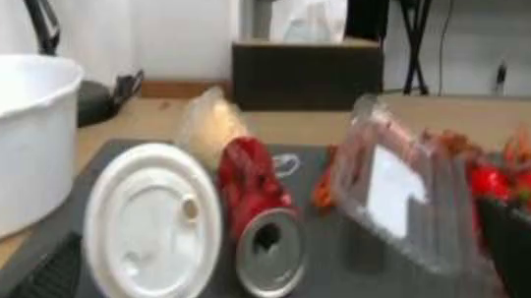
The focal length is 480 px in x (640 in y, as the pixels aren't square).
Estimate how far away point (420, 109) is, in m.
0.764
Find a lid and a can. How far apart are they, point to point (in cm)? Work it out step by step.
Lid: at (152, 235), depth ≈ 30.8 cm
Can: at (264, 218), depth ≈ 33.0 cm
Offset across the image ≈ 7.3 cm
Depth offset = 33.0 − 30.8 = 2.2 cm
Straight-line distance = √(offset across the image² + depth offset²) = √(7.3² + 2.2²) = 7.6 cm
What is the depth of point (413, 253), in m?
0.334
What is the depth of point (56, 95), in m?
0.410
